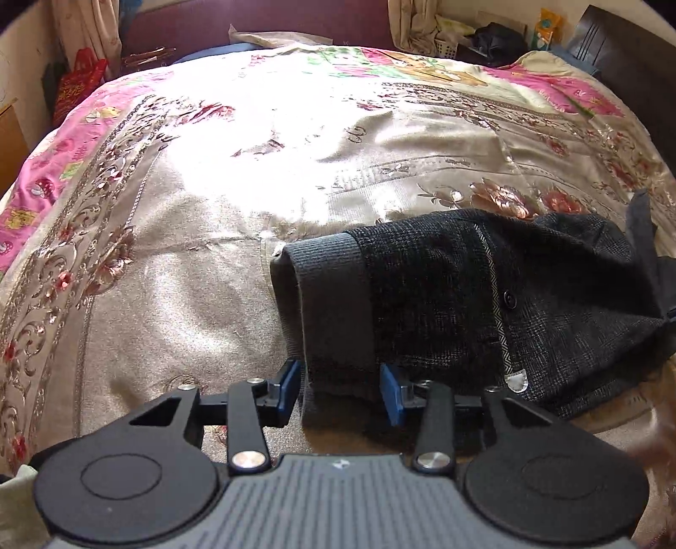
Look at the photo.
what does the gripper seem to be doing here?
it seems to be handling or folding a dark piece of clothing.
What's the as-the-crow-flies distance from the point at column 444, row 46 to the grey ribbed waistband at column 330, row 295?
approx. 205.4 cm
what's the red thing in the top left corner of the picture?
a red bag
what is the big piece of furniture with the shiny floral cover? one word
bed
